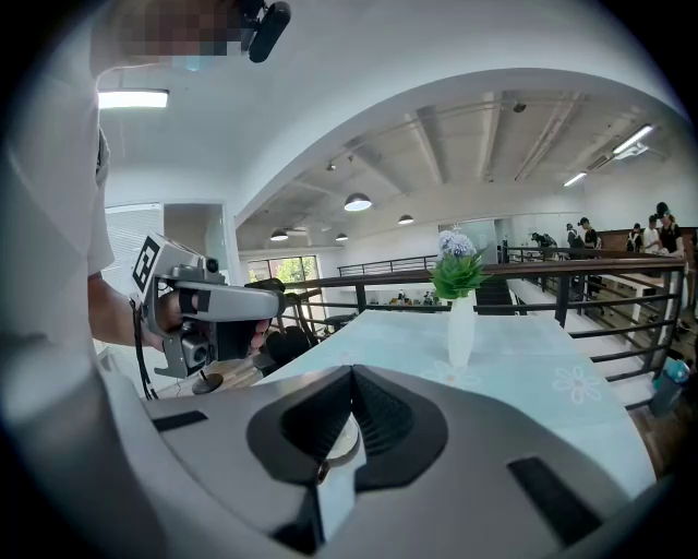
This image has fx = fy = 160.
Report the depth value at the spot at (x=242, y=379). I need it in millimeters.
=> Roughly 1904 mm.
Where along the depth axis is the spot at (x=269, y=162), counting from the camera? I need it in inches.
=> 61.8 in or so.
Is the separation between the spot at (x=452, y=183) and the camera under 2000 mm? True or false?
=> false
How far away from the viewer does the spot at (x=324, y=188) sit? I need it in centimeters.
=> Approximately 403.1 cm.
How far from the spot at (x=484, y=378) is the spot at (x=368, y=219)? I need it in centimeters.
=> 618.1 cm or so.
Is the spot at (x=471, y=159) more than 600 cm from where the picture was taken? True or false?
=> false
